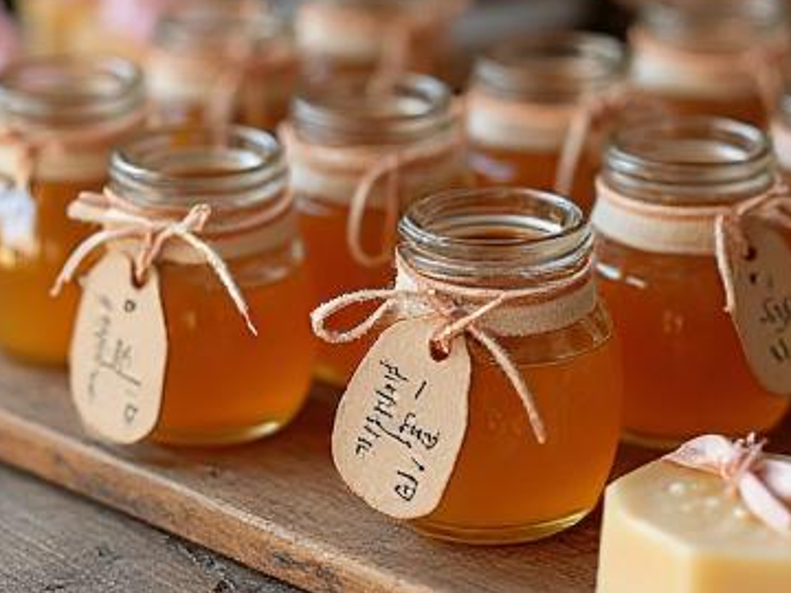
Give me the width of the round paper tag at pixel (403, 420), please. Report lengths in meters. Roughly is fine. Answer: 0.03m wide.
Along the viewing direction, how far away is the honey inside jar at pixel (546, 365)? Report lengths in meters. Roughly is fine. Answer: The depth is 0.88m.
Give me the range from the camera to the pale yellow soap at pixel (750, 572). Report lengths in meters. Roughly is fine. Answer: Close to 0.82m.
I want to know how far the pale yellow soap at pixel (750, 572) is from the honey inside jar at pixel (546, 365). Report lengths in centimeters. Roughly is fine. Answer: Close to 8cm.
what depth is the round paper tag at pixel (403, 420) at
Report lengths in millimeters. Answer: Approximately 881mm.
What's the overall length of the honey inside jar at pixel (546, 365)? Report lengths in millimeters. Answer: 88mm.
